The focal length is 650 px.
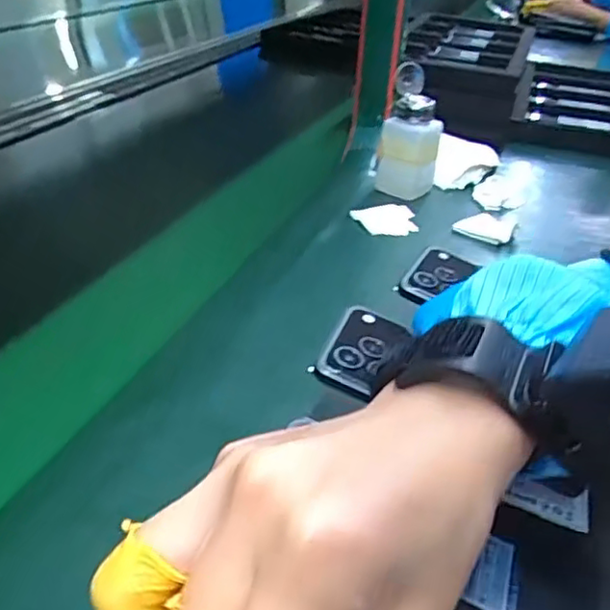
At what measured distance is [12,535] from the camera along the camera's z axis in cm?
31.6

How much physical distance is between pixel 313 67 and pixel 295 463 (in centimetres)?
128.8

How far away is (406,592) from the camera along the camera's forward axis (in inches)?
6.54

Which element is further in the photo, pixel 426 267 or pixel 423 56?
pixel 423 56

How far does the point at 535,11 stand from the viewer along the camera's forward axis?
161.6 centimetres

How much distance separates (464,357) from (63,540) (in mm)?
222

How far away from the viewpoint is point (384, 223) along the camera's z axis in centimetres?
64.6

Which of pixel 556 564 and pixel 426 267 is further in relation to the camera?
pixel 426 267

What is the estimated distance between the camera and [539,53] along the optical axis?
147.4 cm

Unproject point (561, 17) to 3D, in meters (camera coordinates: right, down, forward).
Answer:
(0.631, -0.706, 1.595)

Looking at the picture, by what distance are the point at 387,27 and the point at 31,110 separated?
498 millimetres

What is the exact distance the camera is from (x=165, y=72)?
1113mm

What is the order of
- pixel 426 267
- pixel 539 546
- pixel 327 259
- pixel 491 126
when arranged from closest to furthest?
pixel 539 546 < pixel 426 267 < pixel 327 259 < pixel 491 126

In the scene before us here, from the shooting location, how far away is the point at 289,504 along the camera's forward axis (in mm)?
156

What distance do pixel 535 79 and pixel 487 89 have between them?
0.387 metres

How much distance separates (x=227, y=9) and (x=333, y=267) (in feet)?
6.256

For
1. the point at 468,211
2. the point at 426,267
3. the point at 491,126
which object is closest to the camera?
the point at 426,267

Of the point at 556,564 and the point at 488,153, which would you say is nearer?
the point at 556,564

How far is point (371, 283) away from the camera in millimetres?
581

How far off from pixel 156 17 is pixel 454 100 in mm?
1726

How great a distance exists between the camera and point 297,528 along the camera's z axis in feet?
0.497

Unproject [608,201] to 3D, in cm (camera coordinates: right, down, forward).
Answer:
(36.2, -12.3, 76.8)

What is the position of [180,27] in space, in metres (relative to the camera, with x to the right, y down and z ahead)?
(-0.437, -0.975, 2.330)
